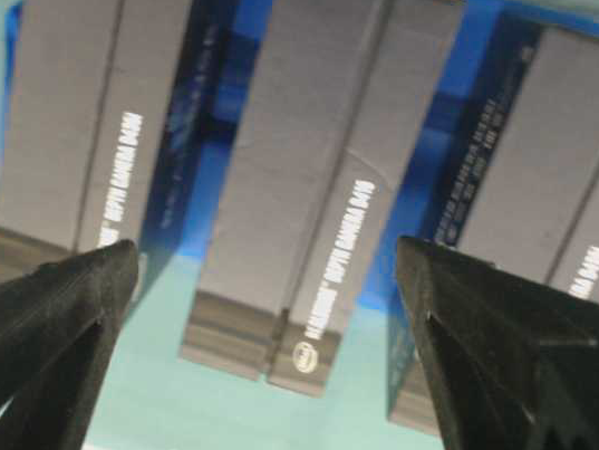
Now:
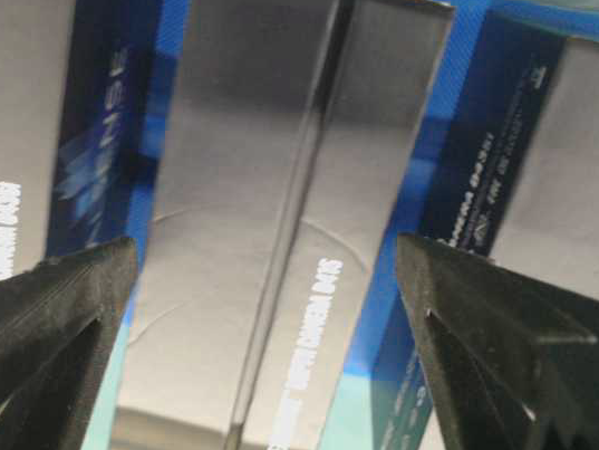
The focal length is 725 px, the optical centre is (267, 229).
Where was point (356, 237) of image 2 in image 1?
[385, 166]
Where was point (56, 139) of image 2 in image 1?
[171, 82]
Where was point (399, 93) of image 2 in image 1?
[422, 59]
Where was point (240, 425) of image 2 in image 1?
[287, 310]
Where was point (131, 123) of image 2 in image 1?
[210, 87]
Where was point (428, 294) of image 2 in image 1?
on the gripper
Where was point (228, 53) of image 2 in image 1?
[301, 24]
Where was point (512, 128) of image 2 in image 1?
[505, 93]
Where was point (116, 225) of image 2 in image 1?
[192, 168]
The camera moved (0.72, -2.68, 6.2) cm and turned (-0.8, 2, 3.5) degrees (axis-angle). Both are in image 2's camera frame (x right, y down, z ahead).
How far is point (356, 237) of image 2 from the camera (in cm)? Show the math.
In image 1: (385, 166)
Lens distortion: small
Without the rotation = (385, 166) rotated by (0.8, -2, -3.5) degrees = (355, 150)
Parallax in y = 150 − 237 = -87 px
Pixels from centre = 150 − 229 = -79 px
Depth = (focal length × move down − pixels from centre × move ahead) / parallax = (725 × (-2.68) − (-79) × 6.2) / (-87) = (-1943 − (-489.8)) / (-87) = -1453.2 / (-87) = 16.7 cm
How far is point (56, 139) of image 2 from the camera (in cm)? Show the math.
In image 1: (171, 82)
Lens distortion: small
Without the rotation = (171, 82) rotated by (0.8, -2, -3.5) degrees = (136, 78)
Parallax in x = 136 − 56 = 80 px
Pixels from centre = 136 − 267 = -131 px
Depth = (focal length × move right − pixels from centre × move ahead) / parallax = (725 × 0.72 − (-131) × 6.2) / 80 = (522 − (-812.2)) / 80 = 1334.2 / 80 = 16.7 cm
